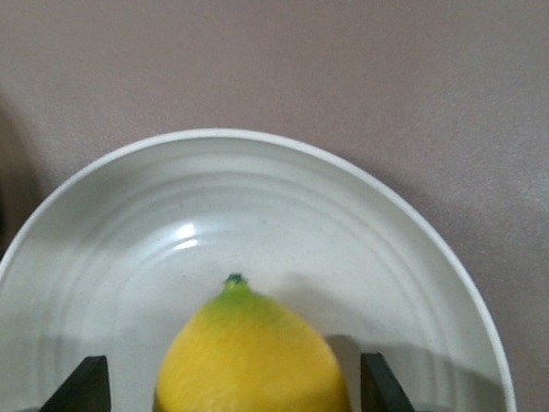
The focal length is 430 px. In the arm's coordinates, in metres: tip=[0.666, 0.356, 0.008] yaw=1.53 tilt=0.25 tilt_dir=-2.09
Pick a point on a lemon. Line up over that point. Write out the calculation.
Lemon: at (252, 391)
Where the gripper would land: (235, 360)
Gap right in the image: about 0.018 m
Gap up in the image: about 0.009 m (measured in the arm's xy plane; from this camera angle, the point appears below the landing spot)
Image right, in the arm's axes = (cos(yaw), sin(yaw)) = (cos(1.53), sin(1.53)) = (0.041, 0.999)
Image up, in the arm's axes = (-sin(yaw), cos(yaw)) = (-0.999, 0.041)
Move = gap right * image right + gap up * image up = 0.018 * (0.041, 0.999) + 0.009 * (-0.999, 0.041) = (-0.008, 0.018) m
New position = tip + move = (0.666, 0.356) + (-0.008, 0.018) = (0.658, 0.374) m
Length of the move = sqrt((-0.008)^2 + 0.018^2) = 0.01970 m
Lined up to begin with (within 0.02 m)? 0.01970 < 0.02, so yes
